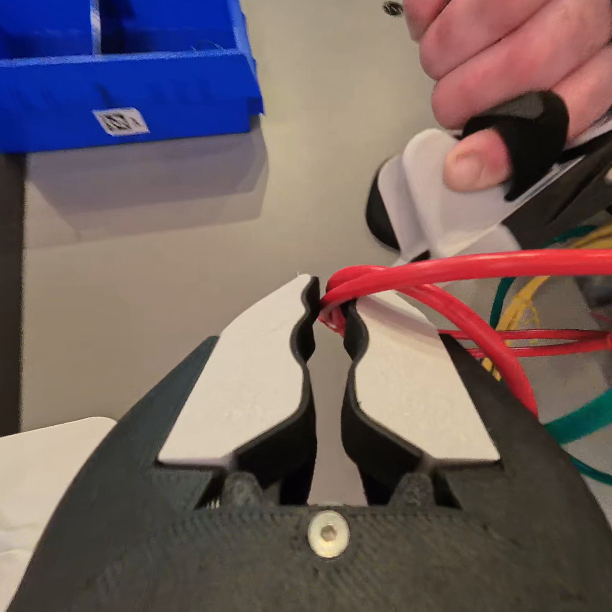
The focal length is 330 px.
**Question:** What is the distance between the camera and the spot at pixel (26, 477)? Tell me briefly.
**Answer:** Close to 283 mm.

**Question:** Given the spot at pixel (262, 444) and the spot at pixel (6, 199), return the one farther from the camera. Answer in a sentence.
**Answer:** The spot at pixel (6, 199) sits farther back.

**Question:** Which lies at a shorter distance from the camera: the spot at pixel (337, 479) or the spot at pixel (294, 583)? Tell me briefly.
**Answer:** Should be the spot at pixel (294, 583).

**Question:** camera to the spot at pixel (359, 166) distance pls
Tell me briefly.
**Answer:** About 402 mm from the camera.

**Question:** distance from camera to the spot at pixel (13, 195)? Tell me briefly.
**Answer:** 370 mm.

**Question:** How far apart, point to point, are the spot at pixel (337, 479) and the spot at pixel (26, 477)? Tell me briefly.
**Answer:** Around 249 mm.

